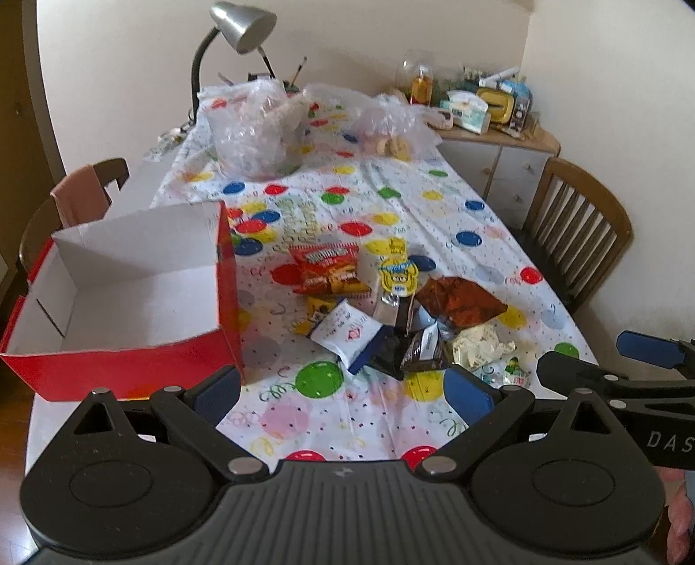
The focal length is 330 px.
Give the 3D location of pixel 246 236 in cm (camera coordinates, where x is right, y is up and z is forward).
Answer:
(-16.2, 7.4, 51.5)

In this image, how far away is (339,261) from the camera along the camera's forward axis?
0.442 metres

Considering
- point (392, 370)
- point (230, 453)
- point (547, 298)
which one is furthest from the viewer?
point (547, 298)

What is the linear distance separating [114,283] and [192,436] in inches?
18.85

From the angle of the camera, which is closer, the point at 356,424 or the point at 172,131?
the point at 356,424

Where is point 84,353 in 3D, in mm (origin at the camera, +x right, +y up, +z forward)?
(-235, -63, 222)

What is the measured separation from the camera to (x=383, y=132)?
72.7cm

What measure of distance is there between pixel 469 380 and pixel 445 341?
27.1cm

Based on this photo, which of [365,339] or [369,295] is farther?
[369,295]

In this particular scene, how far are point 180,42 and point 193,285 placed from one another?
0.886m

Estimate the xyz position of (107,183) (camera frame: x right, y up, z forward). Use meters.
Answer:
(-0.674, 0.283, 0.723)

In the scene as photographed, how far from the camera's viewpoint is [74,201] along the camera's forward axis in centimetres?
61.7

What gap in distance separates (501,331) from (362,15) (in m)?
1.057

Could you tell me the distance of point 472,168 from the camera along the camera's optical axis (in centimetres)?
99.3

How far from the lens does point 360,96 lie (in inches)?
25.31

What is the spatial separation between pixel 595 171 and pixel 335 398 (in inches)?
44.60

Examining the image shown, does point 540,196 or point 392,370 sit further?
point 540,196

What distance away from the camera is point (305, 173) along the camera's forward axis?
0.674m

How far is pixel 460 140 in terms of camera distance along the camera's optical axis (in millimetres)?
909

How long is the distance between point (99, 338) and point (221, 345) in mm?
234

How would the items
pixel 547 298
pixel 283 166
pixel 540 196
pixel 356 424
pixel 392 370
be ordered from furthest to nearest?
1. pixel 540 196
2. pixel 283 166
3. pixel 547 298
4. pixel 392 370
5. pixel 356 424

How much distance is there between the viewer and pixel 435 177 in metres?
0.715

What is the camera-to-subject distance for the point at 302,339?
387 millimetres
